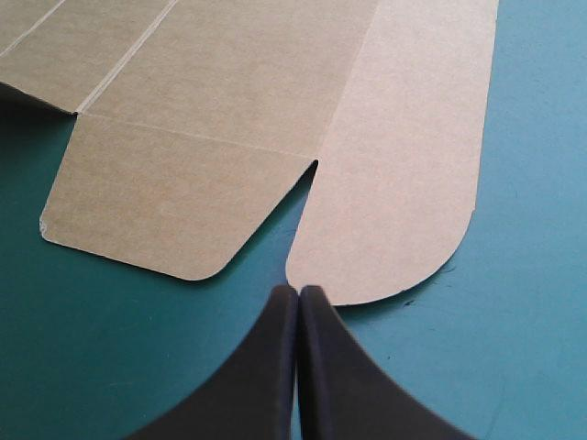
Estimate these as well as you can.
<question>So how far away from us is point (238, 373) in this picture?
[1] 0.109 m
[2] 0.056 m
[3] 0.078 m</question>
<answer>3</answer>
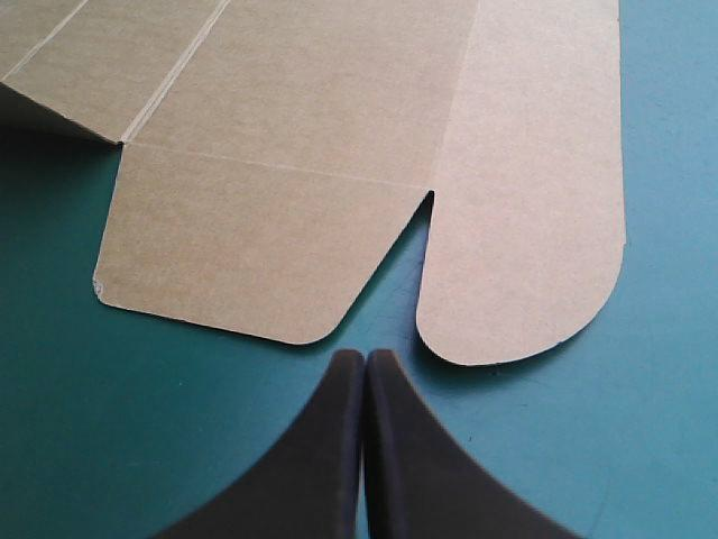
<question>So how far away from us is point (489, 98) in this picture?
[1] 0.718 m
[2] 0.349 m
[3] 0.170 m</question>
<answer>2</answer>
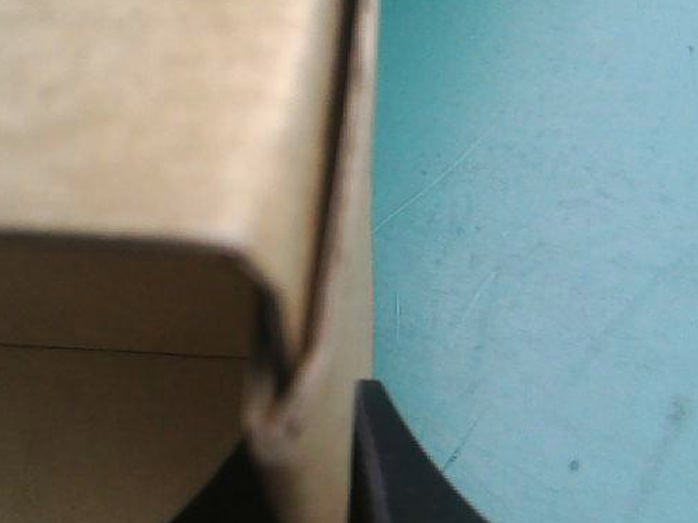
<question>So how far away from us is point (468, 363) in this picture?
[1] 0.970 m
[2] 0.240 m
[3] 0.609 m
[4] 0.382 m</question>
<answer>2</answer>
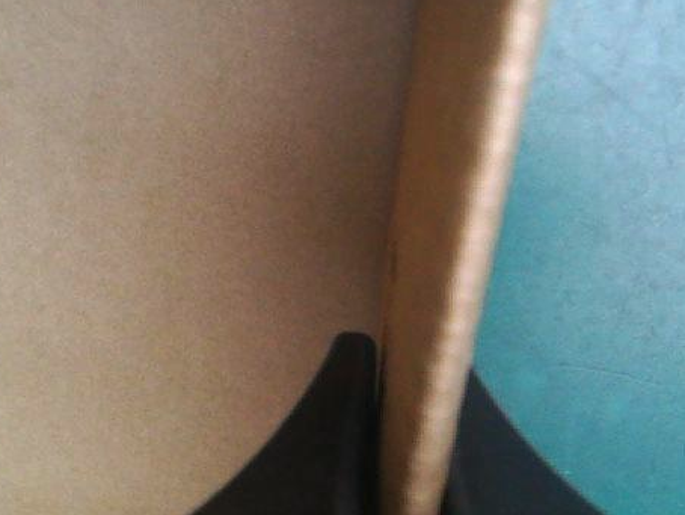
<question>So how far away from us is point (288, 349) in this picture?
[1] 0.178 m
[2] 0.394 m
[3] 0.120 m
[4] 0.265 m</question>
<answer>1</answer>
